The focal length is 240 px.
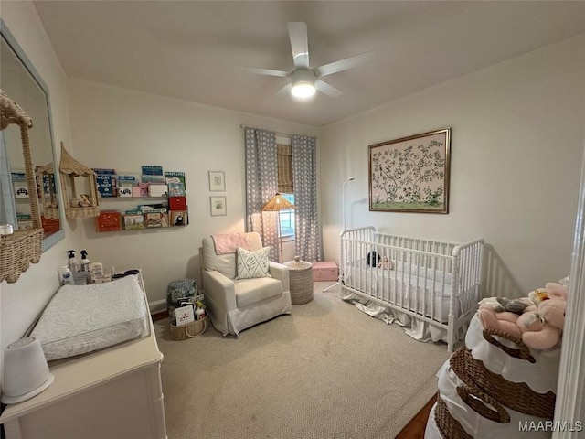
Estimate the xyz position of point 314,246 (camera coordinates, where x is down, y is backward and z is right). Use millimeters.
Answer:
(467, -4117, 388)

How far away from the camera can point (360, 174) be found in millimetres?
3502

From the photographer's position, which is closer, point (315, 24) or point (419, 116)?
point (315, 24)

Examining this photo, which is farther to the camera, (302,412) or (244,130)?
(244,130)

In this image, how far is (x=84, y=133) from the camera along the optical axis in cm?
235

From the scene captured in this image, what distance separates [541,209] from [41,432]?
331 cm

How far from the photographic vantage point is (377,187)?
3271 millimetres

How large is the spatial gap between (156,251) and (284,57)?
2.43m

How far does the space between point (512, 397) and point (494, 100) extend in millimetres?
2453

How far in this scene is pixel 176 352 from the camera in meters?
2.09

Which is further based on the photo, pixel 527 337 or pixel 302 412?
pixel 302 412

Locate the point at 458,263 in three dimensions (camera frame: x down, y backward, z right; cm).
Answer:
(37, -200, 140)

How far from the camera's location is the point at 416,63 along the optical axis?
2105mm

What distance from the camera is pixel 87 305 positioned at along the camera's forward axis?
120cm

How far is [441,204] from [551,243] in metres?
0.91

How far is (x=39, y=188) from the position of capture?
1.31 meters

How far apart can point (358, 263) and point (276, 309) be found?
3.71ft

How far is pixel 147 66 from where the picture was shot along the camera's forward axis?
2.08 meters

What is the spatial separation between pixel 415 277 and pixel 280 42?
2.50m

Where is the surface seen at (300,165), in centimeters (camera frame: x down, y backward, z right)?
(-87, -385, 13)

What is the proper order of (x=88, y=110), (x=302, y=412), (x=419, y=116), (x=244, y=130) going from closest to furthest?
(x=302, y=412) < (x=88, y=110) < (x=419, y=116) < (x=244, y=130)

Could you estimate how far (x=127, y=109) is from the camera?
2.52m

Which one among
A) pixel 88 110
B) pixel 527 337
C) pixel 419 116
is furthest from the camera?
pixel 419 116
